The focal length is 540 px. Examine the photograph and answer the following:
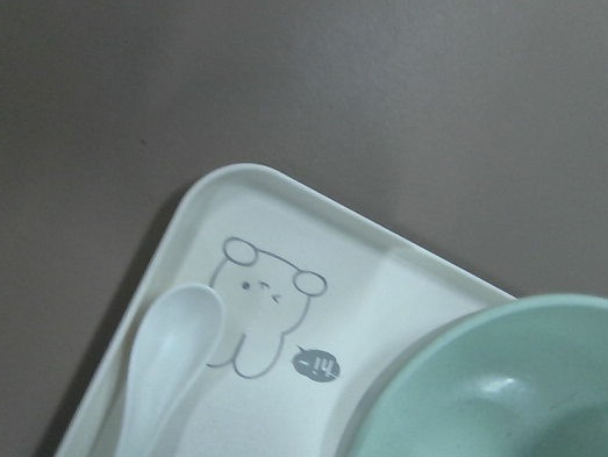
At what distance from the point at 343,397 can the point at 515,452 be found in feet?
0.35

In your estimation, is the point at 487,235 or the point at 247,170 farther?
the point at 487,235

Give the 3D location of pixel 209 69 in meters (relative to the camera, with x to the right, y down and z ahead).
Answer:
(-0.044, -0.074, 0.252)

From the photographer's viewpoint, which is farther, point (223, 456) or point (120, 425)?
point (223, 456)

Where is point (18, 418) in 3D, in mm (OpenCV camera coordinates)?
(-123, 82, 228)

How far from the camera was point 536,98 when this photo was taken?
0.33 m

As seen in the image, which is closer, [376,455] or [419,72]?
[376,455]

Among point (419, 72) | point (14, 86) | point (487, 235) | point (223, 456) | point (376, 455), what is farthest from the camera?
point (487, 235)

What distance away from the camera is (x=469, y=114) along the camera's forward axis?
12.23 inches

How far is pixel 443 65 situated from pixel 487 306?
14.1 centimetres

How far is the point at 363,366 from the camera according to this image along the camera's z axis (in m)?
0.29

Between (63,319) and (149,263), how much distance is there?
0.04 metres

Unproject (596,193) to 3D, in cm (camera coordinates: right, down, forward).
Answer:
(18.8, -2.2, 35.3)

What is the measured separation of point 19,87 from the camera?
0.22 m

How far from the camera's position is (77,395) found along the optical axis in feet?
0.78

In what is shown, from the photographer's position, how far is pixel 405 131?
11.61 inches

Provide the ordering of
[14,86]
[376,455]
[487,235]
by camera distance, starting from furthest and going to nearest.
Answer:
1. [487,235]
2. [14,86]
3. [376,455]

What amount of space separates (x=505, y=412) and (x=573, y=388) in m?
0.03

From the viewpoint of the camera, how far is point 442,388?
0.626 feet

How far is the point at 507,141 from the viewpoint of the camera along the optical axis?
0.32m

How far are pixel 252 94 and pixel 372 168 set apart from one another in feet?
0.24

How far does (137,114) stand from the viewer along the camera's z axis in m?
0.24

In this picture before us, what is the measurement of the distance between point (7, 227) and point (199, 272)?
8.4 cm
